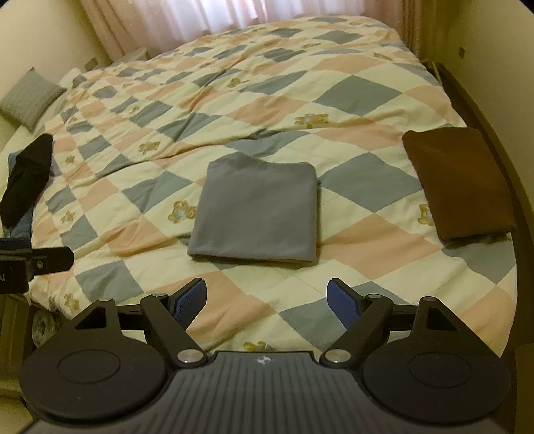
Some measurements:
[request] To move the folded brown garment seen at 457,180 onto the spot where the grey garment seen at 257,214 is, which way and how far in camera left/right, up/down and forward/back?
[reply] 36.3 cm to the left, 6.4 cm down, 6.4 cm forward
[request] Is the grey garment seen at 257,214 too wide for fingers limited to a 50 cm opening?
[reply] Nope
